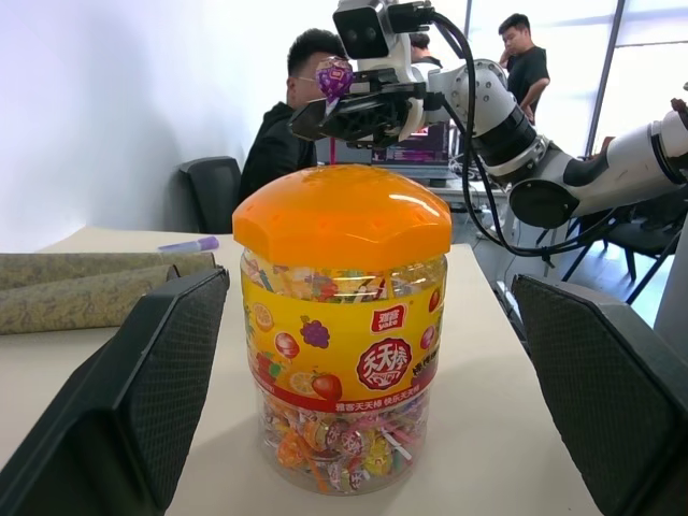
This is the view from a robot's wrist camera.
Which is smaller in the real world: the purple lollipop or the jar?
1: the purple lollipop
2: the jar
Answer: 1
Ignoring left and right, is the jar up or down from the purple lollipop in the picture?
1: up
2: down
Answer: 2
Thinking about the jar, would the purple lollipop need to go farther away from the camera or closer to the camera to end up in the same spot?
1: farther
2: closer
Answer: 2
